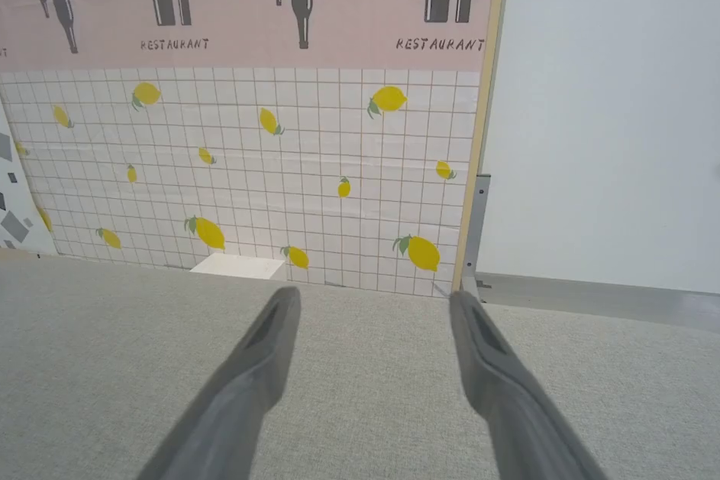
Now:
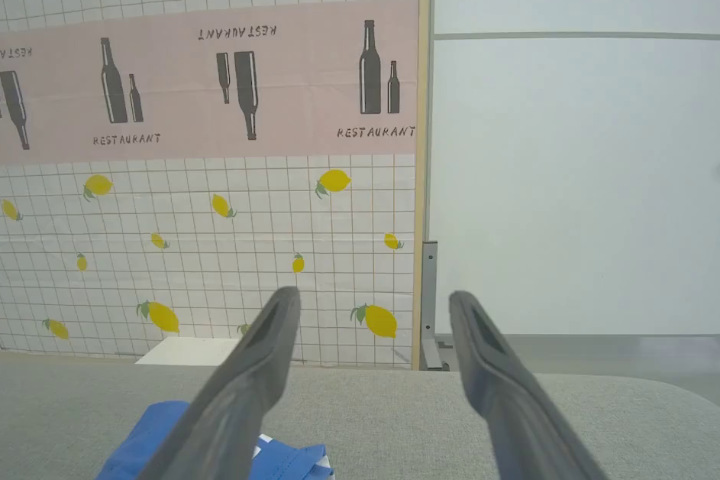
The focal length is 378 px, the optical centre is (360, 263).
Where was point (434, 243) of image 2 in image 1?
[487, 176]
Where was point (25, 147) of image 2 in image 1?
[73, 50]
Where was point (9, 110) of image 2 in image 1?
[56, 9]
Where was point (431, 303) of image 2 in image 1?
[475, 240]
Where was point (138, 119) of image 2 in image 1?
[186, 22]
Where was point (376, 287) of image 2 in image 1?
[422, 218]
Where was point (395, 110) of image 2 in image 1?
[463, 19]
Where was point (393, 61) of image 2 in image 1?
out of view
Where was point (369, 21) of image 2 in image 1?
out of view
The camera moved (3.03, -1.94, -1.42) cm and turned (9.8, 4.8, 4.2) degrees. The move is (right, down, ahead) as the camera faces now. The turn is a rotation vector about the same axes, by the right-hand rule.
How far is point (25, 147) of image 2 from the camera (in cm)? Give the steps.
In image 1: (73, 50)
Lens distortion: too large to triangulate
Depth by eye ≈ 92.0 cm
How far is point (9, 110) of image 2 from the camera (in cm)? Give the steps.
In image 1: (56, 9)
Lens distortion: too large to triangulate
Depth by eye ≈ 89.7 cm
